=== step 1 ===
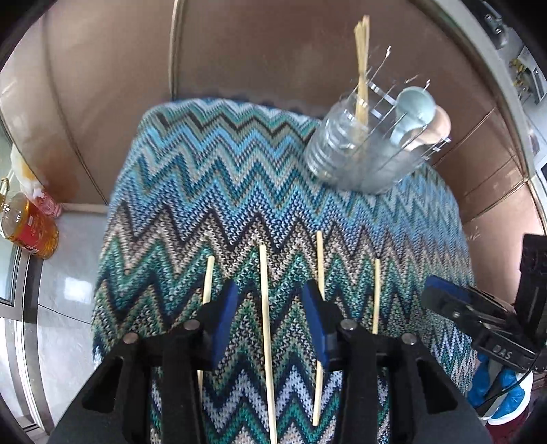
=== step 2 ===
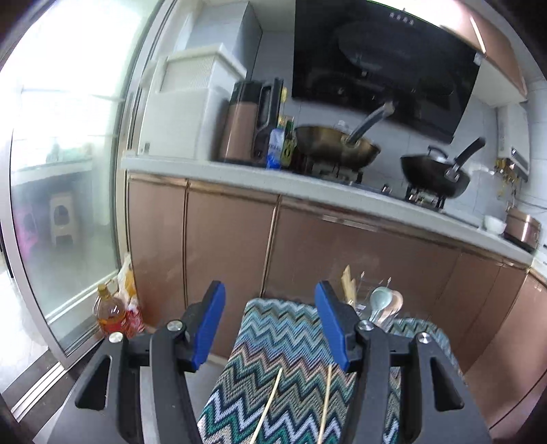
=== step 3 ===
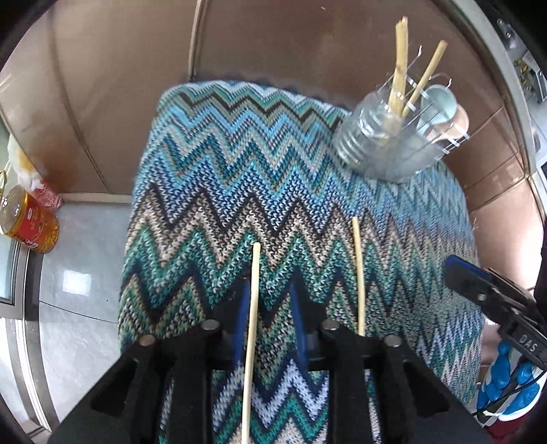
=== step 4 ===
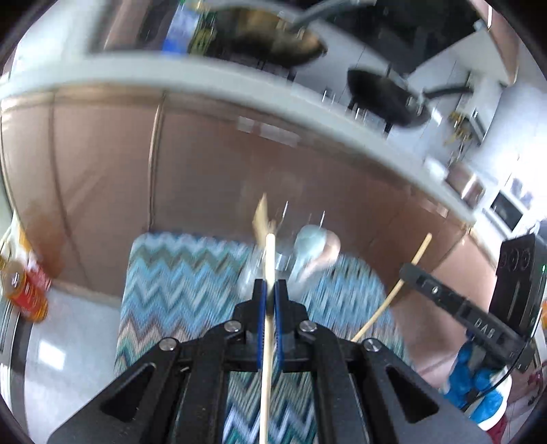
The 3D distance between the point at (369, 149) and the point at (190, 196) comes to thirty-four centimetres.
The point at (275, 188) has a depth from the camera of thirty-eight centimetres.
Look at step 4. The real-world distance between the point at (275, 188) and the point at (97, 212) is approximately thirty-nine centimetres.
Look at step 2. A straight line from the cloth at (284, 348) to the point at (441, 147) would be one hundred twenty-three centimetres long.
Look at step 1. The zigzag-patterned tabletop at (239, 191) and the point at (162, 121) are fourteen centimetres apart.
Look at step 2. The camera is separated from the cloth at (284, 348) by forty centimetres.
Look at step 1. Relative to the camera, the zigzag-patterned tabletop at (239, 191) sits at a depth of twenty centimetres.
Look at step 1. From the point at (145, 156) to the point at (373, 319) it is twenty-nine centimetres.
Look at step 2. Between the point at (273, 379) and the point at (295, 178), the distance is forty-three centimetres.
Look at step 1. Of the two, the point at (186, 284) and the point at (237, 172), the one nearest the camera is the point at (186, 284).
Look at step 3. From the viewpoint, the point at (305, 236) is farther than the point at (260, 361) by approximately five centimetres.
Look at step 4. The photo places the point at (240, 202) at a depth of thirty-nine centimetres.
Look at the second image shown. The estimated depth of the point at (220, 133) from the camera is fifty-six centimetres.
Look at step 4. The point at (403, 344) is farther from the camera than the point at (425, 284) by twenty-six centimetres.
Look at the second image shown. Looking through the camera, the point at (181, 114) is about forty-eight centimetres away.
